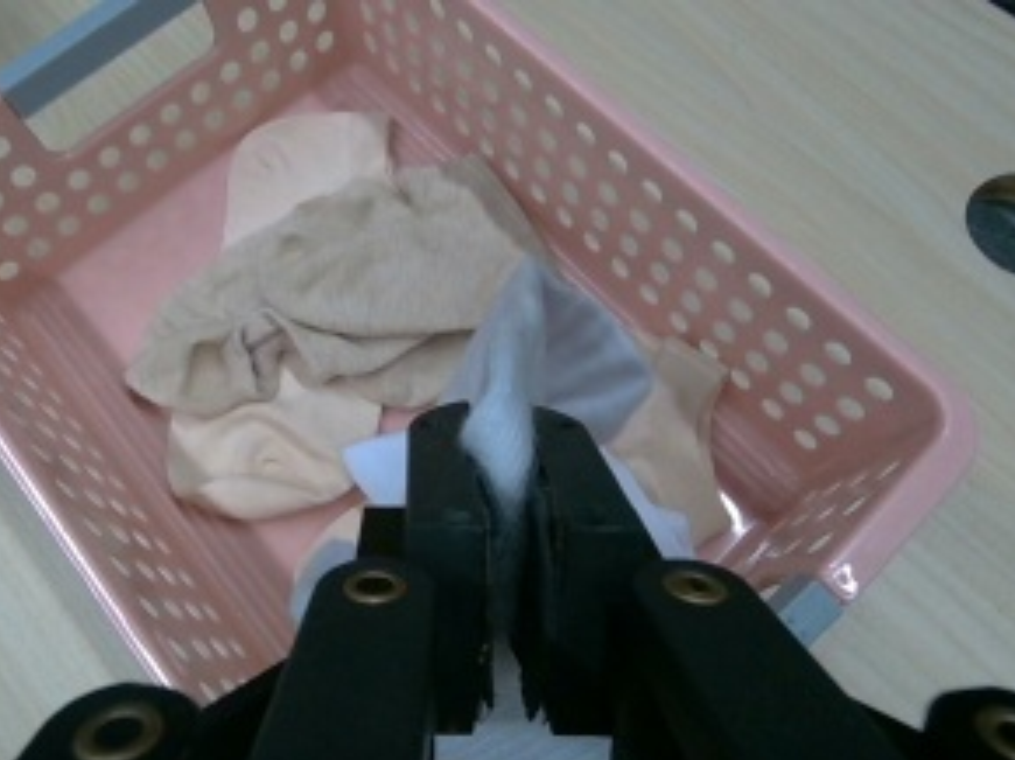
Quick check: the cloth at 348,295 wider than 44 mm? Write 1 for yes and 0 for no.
1
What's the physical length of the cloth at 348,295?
about 152 mm
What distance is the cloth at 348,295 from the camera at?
about 286 mm
